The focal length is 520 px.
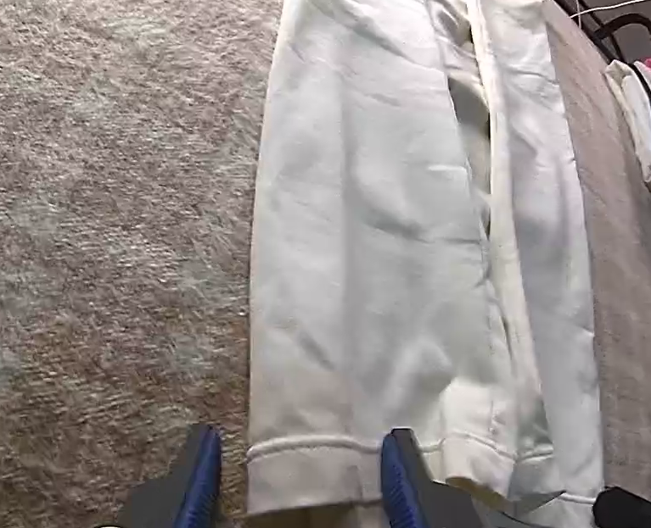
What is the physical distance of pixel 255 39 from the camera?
0.620 feet

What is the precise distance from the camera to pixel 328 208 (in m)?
0.159

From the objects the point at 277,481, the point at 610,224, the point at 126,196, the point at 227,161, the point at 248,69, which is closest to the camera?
the point at 277,481

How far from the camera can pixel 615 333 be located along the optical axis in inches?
11.52

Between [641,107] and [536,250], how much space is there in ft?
1.343

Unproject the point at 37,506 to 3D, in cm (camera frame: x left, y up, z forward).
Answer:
(6.3, -5.2, 9.4)

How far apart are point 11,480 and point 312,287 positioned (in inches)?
3.58

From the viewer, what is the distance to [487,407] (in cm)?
15.5

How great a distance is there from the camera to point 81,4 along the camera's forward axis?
0.149 metres

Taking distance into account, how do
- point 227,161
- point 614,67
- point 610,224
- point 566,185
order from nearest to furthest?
1. point 227,161
2. point 566,185
3. point 610,224
4. point 614,67

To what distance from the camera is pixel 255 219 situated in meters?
0.151

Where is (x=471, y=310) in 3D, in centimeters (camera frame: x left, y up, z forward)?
(-5.0, -1.5, 17.5)

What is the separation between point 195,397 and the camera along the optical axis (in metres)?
0.126

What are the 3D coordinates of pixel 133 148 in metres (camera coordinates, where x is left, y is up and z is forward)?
(0.055, 0.034, 0.142)

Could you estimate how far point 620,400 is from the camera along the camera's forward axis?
26.9 cm

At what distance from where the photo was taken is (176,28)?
168 mm

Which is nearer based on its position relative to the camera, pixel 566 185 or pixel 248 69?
pixel 248 69

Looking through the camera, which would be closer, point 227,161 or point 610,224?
point 227,161

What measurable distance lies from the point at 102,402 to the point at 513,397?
0.125m

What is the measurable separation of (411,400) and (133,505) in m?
0.091

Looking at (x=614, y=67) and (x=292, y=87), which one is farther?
(x=614, y=67)

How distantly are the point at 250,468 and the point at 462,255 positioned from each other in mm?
110

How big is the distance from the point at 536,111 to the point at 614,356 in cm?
15.9
